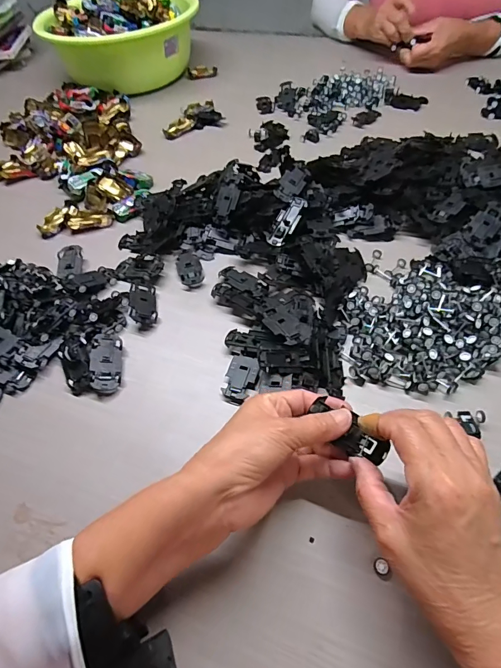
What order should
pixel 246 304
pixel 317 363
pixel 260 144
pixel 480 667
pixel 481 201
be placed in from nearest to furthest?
pixel 480 667 < pixel 317 363 < pixel 246 304 < pixel 481 201 < pixel 260 144

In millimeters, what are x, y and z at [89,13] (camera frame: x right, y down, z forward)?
(-309, -615, 758)

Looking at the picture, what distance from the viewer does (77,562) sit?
24.1 centimetres

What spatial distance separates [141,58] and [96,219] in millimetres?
403

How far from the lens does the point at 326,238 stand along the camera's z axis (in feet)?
1.511

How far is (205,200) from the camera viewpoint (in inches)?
20.27

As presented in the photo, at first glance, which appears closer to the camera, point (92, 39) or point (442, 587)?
point (442, 587)

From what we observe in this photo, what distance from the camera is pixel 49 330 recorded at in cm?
43.1

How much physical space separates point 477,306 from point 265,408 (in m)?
0.239

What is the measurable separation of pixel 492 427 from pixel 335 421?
15.6 cm

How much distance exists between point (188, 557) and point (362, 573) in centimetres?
13.0

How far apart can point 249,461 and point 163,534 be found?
68 mm

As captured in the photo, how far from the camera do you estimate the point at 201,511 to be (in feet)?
0.821

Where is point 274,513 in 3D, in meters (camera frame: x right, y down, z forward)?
(0.020, 0.145, 0.319)

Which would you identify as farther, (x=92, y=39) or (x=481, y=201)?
(x=92, y=39)

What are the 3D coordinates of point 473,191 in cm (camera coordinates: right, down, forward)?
(28.0, -17.9, 49.8)

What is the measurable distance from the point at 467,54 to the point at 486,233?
57.0cm

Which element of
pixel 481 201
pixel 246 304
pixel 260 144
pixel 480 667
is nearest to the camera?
pixel 480 667

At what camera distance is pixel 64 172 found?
23.99 inches

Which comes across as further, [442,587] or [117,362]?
[117,362]

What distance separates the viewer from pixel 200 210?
1.678 feet

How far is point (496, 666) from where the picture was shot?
0.645ft

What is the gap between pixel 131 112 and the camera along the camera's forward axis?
2.469 feet
